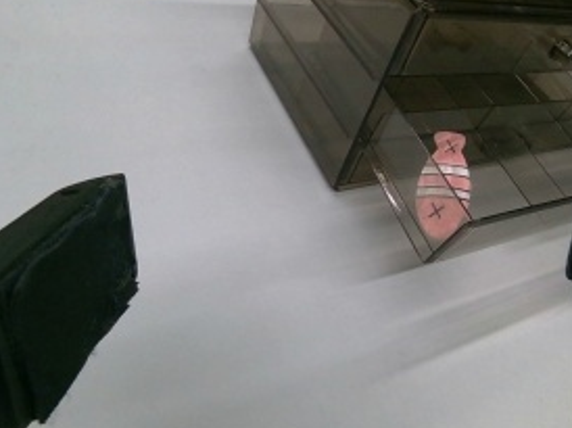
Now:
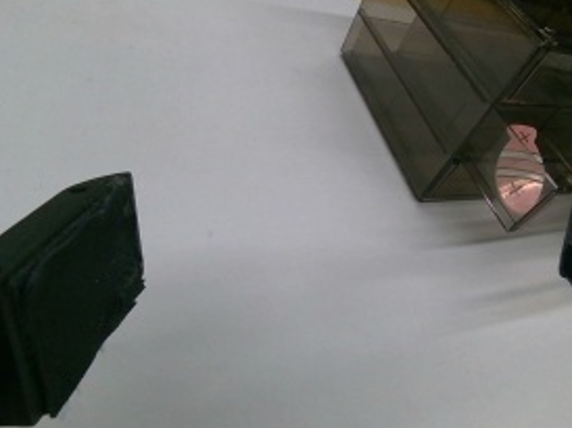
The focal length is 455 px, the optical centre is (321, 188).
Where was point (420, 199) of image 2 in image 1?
[336, 188]
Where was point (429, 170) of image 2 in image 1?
[338, 157]
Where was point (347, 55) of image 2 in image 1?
[256, 46]
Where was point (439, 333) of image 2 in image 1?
[358, 327]
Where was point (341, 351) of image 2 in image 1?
[247, 363]
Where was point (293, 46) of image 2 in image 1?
[197, 44]
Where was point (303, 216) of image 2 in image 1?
[206, 222]
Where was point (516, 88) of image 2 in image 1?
[405, 61]
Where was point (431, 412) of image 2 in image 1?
[349, 413]
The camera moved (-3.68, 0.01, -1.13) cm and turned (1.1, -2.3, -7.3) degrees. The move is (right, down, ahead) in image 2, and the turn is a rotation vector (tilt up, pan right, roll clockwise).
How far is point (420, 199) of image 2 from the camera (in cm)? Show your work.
In image 1: (336, 188)
Lens distortion: small
Corrected for the turn = (336, 188) rotated by (-1.1, 2.3, 7.3) degrees = (354, 200)
Parallax in x = 354 - 420 = -66 px
Pixels from centre = 354 - 321 = 33 px
Depth = (focal length · move right - pixels from centre · move ahead) / parallax = (455 · (-3.68) - 33 · (-1.13)) / (-66) = (-1674.4 - (-37.29)) / (-66) = -1637.11 / (-66) = 24.8 cm
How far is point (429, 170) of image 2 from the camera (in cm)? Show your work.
In image 1: (338, 157)
Lens distortion: small
Corrected for the turn = (338, 157) rotated by (-1.1, 2.3, 7.3) degrees = (360, 169)
Parallax in x = 360 - 429 = -69 px
Pixels from centre = 360 - 321 = 39 px
Depth = (focal length · move right - pixels from centre · move ahead) / parallax = (455 · (-3.68) - 39 · (-1.13)) / (-69) = (-1674.4 - (-44.07)) / (-69) = -1630.33 / (-69) = 23.6 cm
